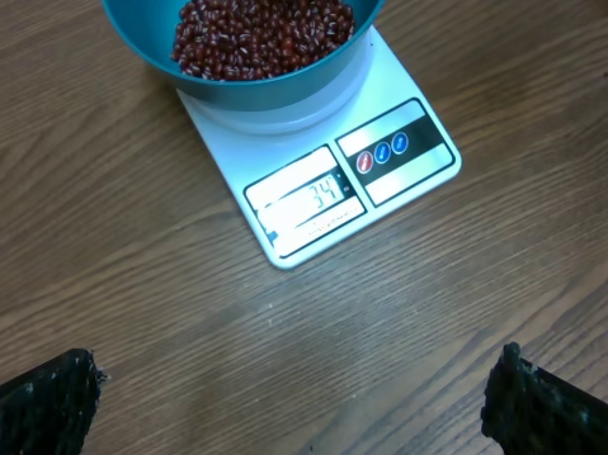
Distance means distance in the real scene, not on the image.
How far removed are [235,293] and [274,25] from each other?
0.605 feet

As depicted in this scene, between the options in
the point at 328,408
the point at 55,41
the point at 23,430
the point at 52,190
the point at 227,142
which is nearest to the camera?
the point at 23,430

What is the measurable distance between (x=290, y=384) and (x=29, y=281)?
20.0cm

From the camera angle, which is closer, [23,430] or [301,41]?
[23,430]

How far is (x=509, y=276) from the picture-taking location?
28.3 centimetres

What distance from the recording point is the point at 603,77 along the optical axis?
317 millimetres

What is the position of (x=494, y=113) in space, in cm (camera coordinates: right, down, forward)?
(14.4, -8.7, 31.3)

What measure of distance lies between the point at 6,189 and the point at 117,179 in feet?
0.283

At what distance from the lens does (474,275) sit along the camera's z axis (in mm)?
284

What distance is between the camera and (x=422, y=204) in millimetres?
297

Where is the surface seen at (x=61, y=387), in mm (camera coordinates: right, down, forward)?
(-49, 32, 81)

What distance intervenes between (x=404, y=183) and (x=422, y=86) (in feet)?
0.290

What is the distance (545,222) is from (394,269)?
113 mm

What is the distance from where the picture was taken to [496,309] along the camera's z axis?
0.914 feet

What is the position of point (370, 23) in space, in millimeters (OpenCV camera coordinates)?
(35, -107, 216)

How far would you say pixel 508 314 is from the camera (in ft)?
0.910

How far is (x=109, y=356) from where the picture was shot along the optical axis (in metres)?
0.277

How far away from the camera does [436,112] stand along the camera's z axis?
314 millimetres

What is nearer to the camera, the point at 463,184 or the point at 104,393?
the point at 104,393

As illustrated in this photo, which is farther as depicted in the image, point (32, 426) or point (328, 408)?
point (328, 408)

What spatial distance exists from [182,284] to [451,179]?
20.2cm

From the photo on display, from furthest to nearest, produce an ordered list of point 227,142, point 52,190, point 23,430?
point 52,190 > point 227,142 > point 23,430

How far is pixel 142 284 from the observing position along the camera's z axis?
0.947 ft
